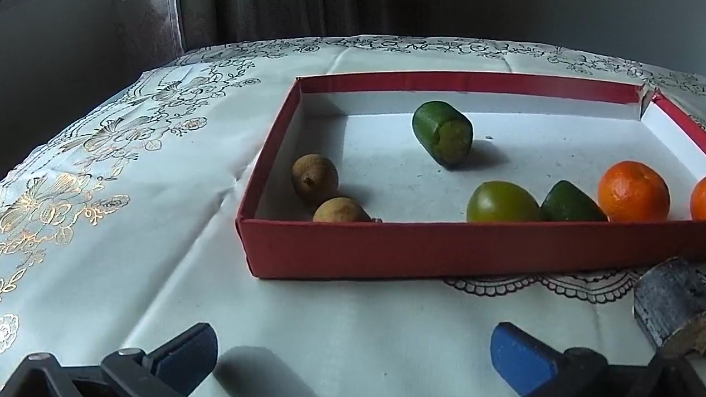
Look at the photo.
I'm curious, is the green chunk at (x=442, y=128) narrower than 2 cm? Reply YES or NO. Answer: NO
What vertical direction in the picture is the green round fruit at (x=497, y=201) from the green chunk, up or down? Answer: down
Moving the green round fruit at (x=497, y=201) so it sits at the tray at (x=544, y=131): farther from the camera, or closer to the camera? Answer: farther
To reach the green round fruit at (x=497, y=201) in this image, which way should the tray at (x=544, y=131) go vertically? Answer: down
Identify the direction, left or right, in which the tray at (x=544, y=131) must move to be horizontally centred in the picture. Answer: left
